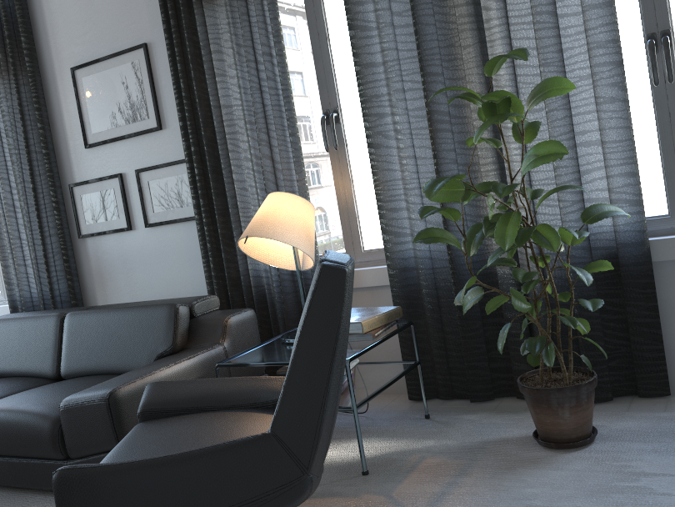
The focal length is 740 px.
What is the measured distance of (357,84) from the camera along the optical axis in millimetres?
3408

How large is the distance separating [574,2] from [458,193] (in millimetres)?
986

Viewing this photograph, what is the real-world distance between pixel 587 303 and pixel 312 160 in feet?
5.26

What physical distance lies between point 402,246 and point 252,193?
81cm

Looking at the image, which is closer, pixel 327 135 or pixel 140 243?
pixel 327 135

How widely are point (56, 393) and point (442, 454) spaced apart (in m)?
1.56

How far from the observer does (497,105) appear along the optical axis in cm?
239

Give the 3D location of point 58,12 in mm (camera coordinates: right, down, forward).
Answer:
(-1599, -1384, 4162)

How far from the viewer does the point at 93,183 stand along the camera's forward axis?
4214mm

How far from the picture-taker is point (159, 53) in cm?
386

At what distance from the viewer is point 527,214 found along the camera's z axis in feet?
8.13

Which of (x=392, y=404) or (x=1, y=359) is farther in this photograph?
(x=1, y=359)

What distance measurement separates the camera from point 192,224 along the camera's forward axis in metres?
3.93

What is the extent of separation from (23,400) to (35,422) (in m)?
0.22

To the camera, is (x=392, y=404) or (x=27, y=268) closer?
(x=392, y=404)

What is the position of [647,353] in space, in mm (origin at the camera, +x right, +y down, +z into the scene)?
(1183, 379, 2861)

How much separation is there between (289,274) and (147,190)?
106 centimetres

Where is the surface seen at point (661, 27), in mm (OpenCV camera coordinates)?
(1201, -837, 2754)

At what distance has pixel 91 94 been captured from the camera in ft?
13.5

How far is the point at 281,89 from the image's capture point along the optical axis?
3.46m

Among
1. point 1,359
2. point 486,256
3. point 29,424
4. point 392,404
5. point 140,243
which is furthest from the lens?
point 140,243

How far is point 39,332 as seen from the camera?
11.8 ft

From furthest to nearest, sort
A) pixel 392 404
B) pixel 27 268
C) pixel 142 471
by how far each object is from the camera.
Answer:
1. pixel 27 268
2. pixel 392 404
3. pixel 142 471
